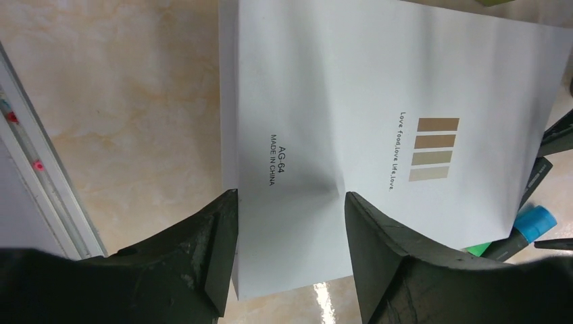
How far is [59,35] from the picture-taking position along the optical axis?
0.580ft

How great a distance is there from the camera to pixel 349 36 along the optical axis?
136mm

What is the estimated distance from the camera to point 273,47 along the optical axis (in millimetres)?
126

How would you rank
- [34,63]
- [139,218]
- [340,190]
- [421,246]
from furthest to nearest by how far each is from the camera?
[139,218] > [34,63] > [340,190] > [421,246]

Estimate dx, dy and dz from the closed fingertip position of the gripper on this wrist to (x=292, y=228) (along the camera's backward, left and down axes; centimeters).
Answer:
(-0.4, -0.1, 1.5)

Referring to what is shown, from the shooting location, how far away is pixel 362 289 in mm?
110

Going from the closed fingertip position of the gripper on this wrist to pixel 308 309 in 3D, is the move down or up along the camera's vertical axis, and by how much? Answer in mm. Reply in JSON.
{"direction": "down", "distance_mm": 122}

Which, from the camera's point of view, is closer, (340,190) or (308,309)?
(340,190)

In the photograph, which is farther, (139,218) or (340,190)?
(139,218)

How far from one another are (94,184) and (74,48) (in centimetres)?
9.2

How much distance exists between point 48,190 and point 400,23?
262mm

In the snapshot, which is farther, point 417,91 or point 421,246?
point 417,91

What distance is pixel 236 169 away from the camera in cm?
13.9

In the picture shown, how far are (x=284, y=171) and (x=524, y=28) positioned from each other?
0.537ft

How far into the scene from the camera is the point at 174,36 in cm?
18.7

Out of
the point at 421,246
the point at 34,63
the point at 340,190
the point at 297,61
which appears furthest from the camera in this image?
the point at 34,63

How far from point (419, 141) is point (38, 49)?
236 mm

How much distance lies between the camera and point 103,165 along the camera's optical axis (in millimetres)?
205

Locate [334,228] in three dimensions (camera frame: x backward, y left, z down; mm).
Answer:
(-162, -24, 37)

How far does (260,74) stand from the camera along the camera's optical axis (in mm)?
127

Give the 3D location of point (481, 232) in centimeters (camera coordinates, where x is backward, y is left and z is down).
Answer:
(-21.1, -13.9, 5.2)

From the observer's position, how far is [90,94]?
190 mm

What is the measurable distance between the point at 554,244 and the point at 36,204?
0.377m

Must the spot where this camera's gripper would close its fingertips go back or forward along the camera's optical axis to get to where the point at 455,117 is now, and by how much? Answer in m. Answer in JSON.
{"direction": "forward", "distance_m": 0.022}

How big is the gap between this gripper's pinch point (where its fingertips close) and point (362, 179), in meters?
0.041

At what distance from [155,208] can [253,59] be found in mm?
153

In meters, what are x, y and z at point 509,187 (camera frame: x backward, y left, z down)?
(-0.208, -0.158, 0.019)
